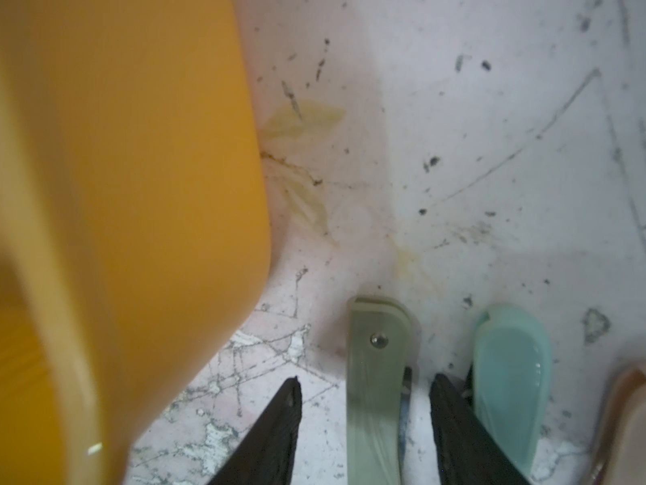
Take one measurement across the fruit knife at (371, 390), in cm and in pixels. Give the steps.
True size ≈ 2.2 cm
Endpoints: (346, 390), (409, 392)
Size in pixels = √((409 − 346)² + (392 − 390)²) = 63 px
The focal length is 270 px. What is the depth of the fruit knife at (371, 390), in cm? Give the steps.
Depth = focal length × true size ÷ size in pixels = 270 × 2.2 ÷ 63 = 9.4 cm
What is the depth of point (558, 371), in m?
0.086
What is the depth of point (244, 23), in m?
0.082
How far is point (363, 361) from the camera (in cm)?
9.2
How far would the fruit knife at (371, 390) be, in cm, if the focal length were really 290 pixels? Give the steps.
Depth = focal length × true size ÷ size in pixels = 290 × 2.2 ÷ 63 = 10.1 cm
